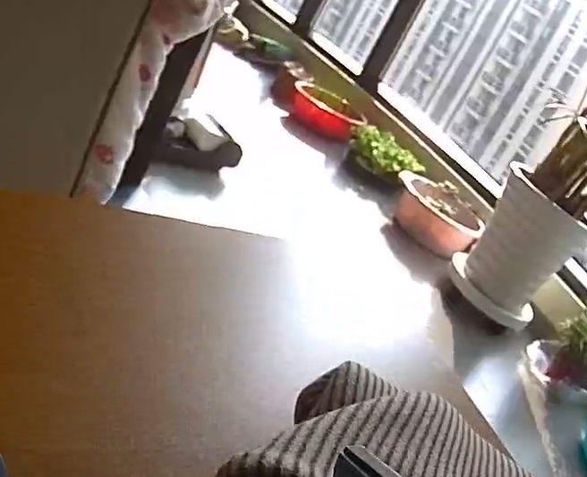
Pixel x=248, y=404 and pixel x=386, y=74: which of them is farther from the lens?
Pixel x=386, y=74.
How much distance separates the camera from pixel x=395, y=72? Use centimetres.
304.6 centimetres.
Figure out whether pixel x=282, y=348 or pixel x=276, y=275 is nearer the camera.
Pixel x=282, y=348.
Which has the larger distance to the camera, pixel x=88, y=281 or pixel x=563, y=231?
Pixel x=563, y=231.
